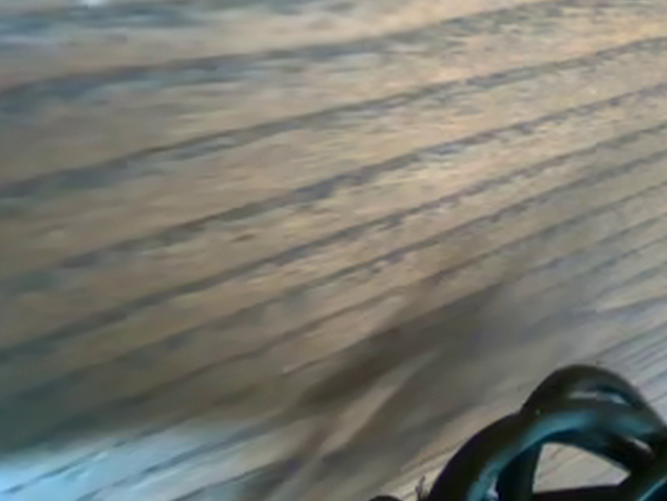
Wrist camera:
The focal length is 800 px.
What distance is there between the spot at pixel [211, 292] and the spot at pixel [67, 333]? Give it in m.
0.014 m
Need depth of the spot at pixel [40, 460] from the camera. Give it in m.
0.079 m
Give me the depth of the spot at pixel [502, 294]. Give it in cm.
11.7 cm
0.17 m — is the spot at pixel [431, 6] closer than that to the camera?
yes
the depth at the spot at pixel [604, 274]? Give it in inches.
5.3 in
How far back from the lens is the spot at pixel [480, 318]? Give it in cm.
11.7 cm
